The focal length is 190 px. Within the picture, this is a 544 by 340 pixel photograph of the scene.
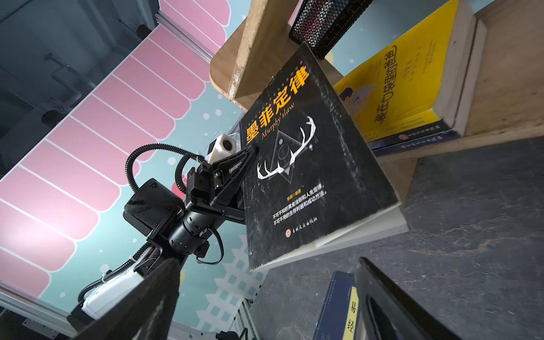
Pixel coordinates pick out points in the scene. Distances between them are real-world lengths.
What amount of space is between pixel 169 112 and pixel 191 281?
64.5cm

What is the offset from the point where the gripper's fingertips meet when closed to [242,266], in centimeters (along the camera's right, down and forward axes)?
(-10.2, 35.9, 71.1)

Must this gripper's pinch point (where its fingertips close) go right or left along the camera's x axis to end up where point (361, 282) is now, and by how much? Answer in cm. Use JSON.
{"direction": "right", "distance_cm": 4.3}

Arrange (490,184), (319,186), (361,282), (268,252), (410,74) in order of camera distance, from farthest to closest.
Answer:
1. (490,184)
2. (410,74)
3. (268,252)
4. (319,186)
5. (361,282)

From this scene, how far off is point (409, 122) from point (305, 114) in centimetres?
9.5

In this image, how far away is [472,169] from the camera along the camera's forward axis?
0.346 m

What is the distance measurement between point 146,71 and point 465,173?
1.057 meters

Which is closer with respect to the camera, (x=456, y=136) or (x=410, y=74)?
(x=456, y=136)

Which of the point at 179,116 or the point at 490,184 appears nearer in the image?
the point at 490,184

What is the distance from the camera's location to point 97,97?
28.93 inches

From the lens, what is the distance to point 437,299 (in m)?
0.289

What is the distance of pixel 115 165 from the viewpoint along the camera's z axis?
28.36 inches

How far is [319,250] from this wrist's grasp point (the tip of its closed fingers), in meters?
0.077

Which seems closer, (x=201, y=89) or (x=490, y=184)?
(x=490, y=184)

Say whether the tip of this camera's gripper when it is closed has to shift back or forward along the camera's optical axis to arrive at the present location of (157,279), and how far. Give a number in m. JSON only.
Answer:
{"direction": "back", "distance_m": 0.018}

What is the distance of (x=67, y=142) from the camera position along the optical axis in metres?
0.686

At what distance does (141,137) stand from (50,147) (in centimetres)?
28.4

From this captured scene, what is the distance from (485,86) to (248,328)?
797mm

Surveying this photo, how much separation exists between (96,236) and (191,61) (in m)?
0.749

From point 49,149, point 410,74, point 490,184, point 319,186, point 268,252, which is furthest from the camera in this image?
point 49,149

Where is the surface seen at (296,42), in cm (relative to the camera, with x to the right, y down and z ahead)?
(5.8, -22.3, 37.6)

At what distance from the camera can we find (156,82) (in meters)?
0.805

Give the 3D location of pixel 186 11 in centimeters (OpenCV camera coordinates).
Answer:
(-31.6, -55.6, 74.3)

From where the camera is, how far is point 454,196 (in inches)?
13.61

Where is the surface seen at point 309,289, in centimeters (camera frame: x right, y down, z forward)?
(11.5, 32.3, 51.8)

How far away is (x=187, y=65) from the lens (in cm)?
85.3

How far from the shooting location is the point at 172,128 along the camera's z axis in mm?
798
